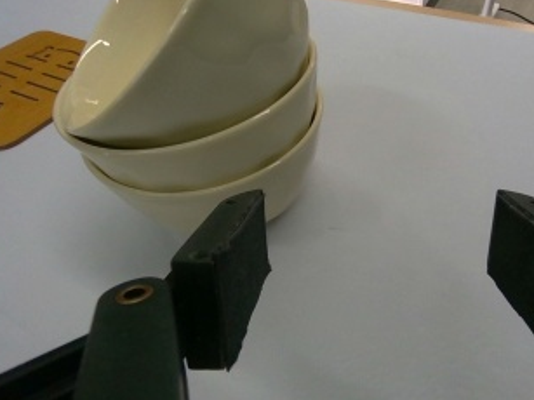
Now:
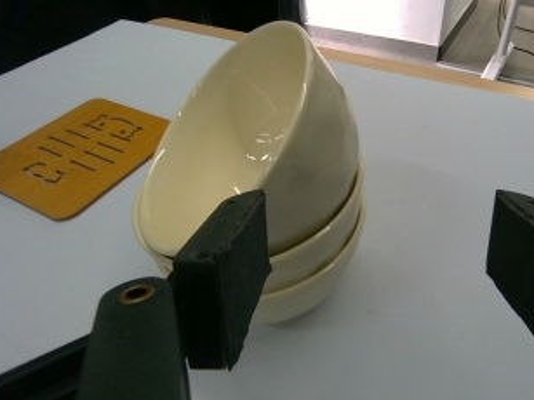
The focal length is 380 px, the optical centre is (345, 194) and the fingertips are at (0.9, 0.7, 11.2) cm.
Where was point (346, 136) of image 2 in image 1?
[294, 8]
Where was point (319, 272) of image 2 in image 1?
[267, 166]
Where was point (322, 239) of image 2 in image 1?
[263, 120]
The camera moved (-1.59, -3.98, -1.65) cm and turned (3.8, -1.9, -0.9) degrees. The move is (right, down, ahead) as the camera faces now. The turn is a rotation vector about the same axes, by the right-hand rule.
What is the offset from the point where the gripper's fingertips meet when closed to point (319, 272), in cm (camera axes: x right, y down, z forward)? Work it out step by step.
Match in image 1: (267, 166)
Lens distortion: small
Corrected for the turn = (267, 166) rotated by (-3.8, 1.9, 0.9) degrees = (280, 190)
Parallax in y = 190 - 272 = -82 px
Pixels from centre = 190 - 194 = -4 px
Depth = (focal length × move down - pixels from centre × move ahead) / parallax = (380 × (-3.98) - (-4) × (-1.65)) / (-82) = (-1512.4 - 6.6) / (-82) = -1519 / (-82) = 18.5 cm
Right of the camera = (x - centre x) × depth / focal length = (319 - 345) × 18.5 / 380 = -1.3 cm
Down from the camera = (y - centre y) × depth / focal length = (272 - 194) × 18.5 / 380 = 3.8 cm
From the fingertips = (right, down, depth) - fingertips = (-1.3, 3.8, 18.5) - (0.9, 0.7, 11.2) = (-2.2, 3.1, 7.3) cm
Would the fingertips close on that exact spot? no
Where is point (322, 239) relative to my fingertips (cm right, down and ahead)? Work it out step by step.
Match in image 1: (263, 120)
Lens distortion: small
Corrected for the turn = (263, 120) rotated by (-3.8, 1.9, 0.9) degrees = (278, 145)
Parallax in y = 145 - 239 = -94 px
Pixels from centre = 145 - 194 = -49 px
Depth = (focal length × move down - pixels from centre × move ahead) / parallax = (380 × (-3.98) - (-49) × (-1.65)) / (-94) = (-1512.4 - 80.85) / (-94) = -1593.25 / (-94) = 16.9 cm
Right of the camera = (x - centre x) × depth / focal length = (322 - 345) × 16.9 / 380 = -1.0 cm
Down from the camera = (y - centre y) × depth / focal length = (239 - 194) × 16.9 / 380 = 2.0 cm
From the fingertips = (right, down, depth) - fingertips = (-1.0, 2.0, 16.9) - (0.9, 0.7, 11.2) = (-1.9, 1.3, 5.7) cm
Would the fingertips close on that exact spot? no
